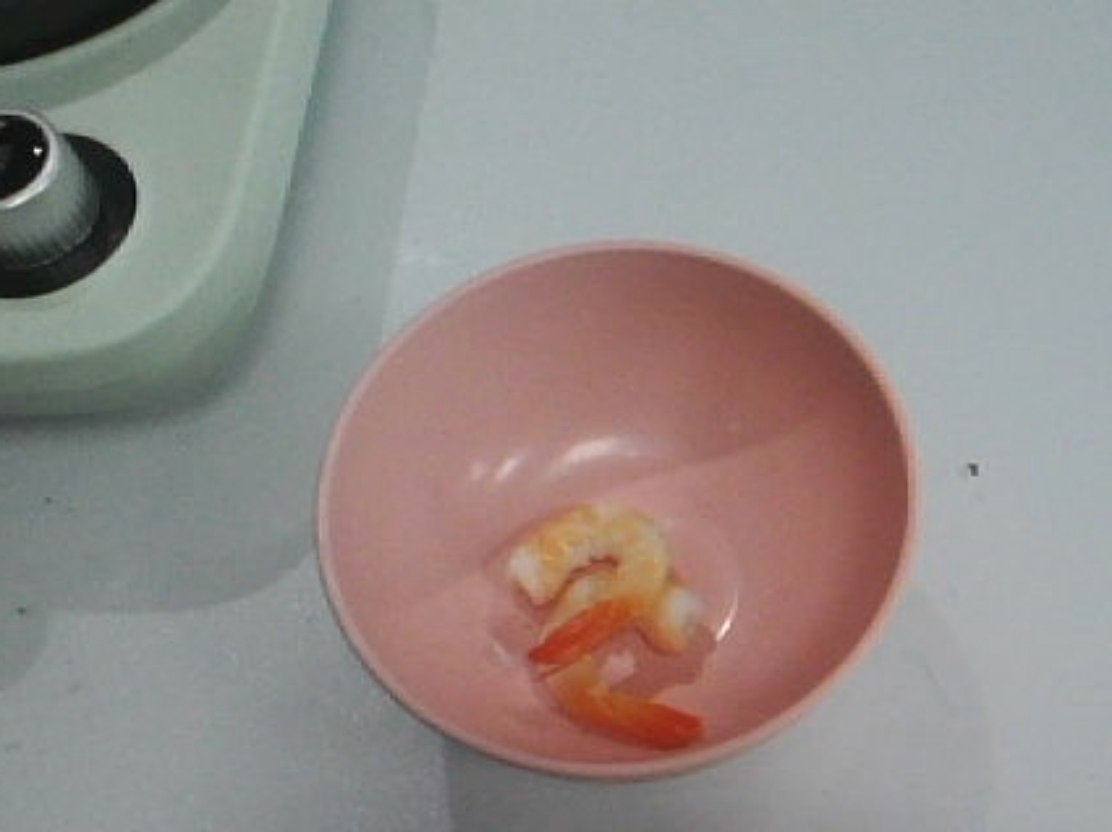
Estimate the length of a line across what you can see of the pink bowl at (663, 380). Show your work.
True size: about 13.2 cm
Edges: (320, 511), (911, 511)
Size in pixels = 911 - 320 = 591 px
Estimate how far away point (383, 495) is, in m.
0.31
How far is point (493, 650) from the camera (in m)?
0.32
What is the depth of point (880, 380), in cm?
29.8
